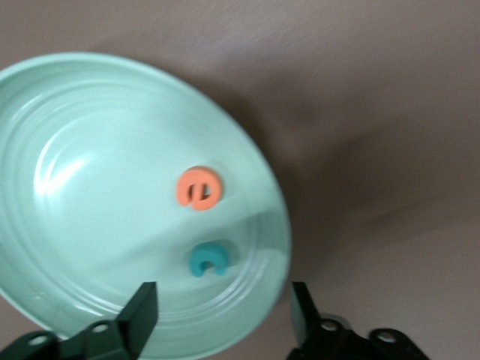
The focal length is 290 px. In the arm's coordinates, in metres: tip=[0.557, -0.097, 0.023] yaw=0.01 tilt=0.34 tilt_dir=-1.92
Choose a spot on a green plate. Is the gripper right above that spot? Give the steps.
Green plate: at (102, 131)
Spot straight below the gripper: (230, 268)
Error right in the image ≈ -0.071 m
Error up in the image ≈ 0.086 m
Image right, in the arm's axes = (cos(yaw), sin(yaw)) = (cos(0.01), sin(0.01)) = (1.000, 0.010)
Image up, in the arm's axes = (-sin(yaw), cos(yaw)) = (-0.010, 1.000)
Move = error right × image right + error up × image up = -0.071 × (1.000, 0.010) + 0.086 × (-0.010, 1.000) = (-0.072, 0.085) m
Goal = tip + move = (0.557, -0.097) + (-0.072, 0.085) = (0.485, -0.012) m
Length of the move = √((-0.072)² + 0.085²) = 0.111 m
Lined up (within 0.02 m)? 0.111 ≥ 0.02, so no
